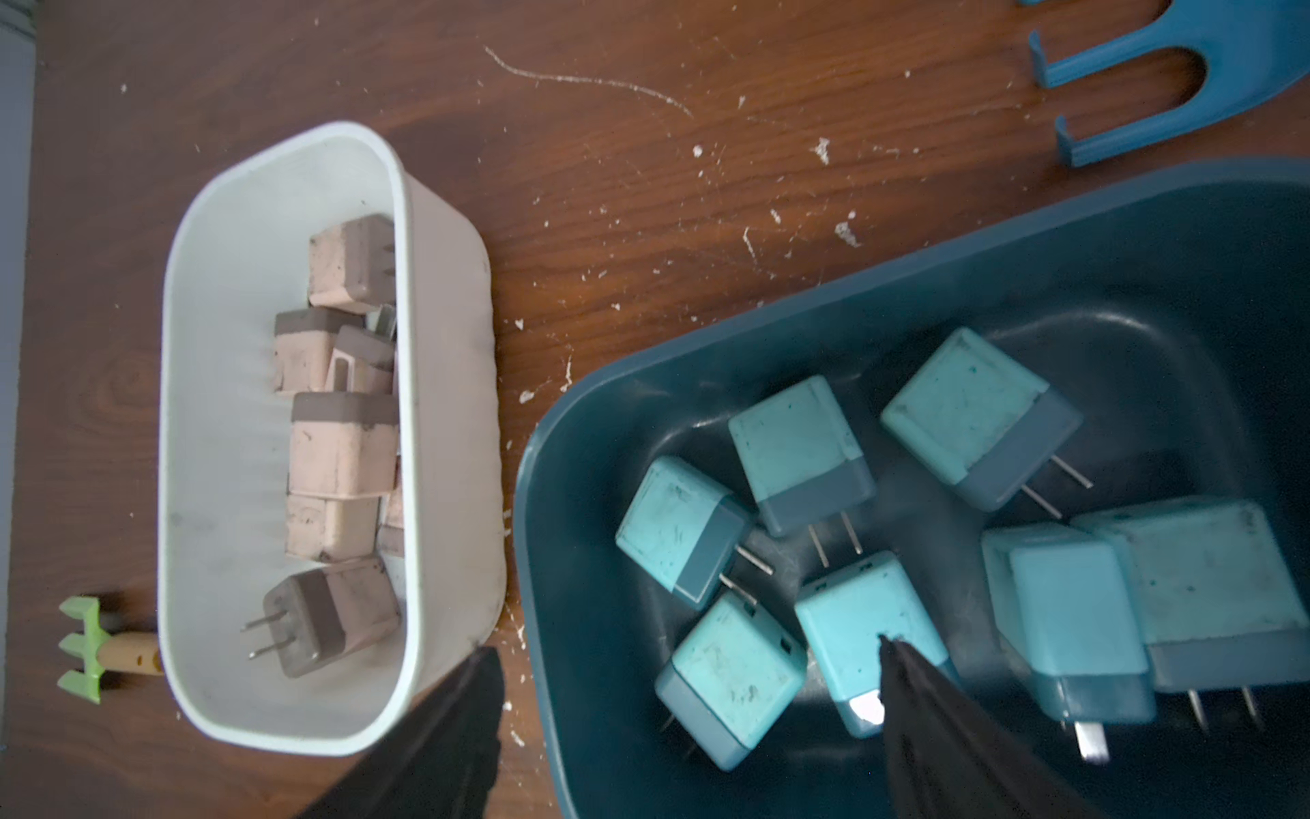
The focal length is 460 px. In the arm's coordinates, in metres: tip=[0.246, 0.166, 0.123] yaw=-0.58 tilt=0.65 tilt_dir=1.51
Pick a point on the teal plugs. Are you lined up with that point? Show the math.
Teal plugs: pixel (800, 439)
Spot straight below the gripper: (763, 572)
Gap right in the picture: about 0.016 m
Gap up in the picture: about 0.048 m
Picture right, in the arm's axes = (cos(yaw), sin(yaw)) = (cos(-0.58), sin(-0.58)) = (0.836, -0.548)
Picture up, in the arm's axes = (-sin(yaw), cos(yaw)) = (0.548, 0.836)
Move = gap right * picture right + gap up * picture up = 0.016 * (0.836, -0.548) + 0.048 * (0.548, 0.836) = (0.040, 0.031) m
Target = tip + move = (0.246, 0.166) + (0.040, 0.031) = (0.286, 0.197) m
Distance to move = sqrt(0.040^2 + 0.031^2) = 0.051 m
Lined up (within 0.02 m)? 0.051 >= 0.02, so no
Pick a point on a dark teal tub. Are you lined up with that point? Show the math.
Dark teal tub: pixel (540, 497)
Spot straight below the gripper: (763, 572)
Gap right in the picture: about -0.072 m
Gap up in the picture: about 0.027 m
Picture right, in the arm's axes = (cos(yaw), sin(yaw)) = (cos(-0.58), sin(-0.58)) = (0.836, -0.548)
Picture up, in the arm's axes = (-sin(yaw), cos(yaw)) = (0.548, 0.836)
Move = gap right * picture right + gap up * picture up = -0.072 * (0.836, -0.548) + 0.027 * (0.548, 0.836) = (-0.045, 0.062) m
Target = tip + move = (0.246, 0.166) + (-0.045, 0.062) = (0.201, 0.228) m
Distance to move = sqrt((-0.045)^2 + 0.062^2) = 0.077 m
Lined up (within 0.02 m)? 0.077 >= 0.02, so no
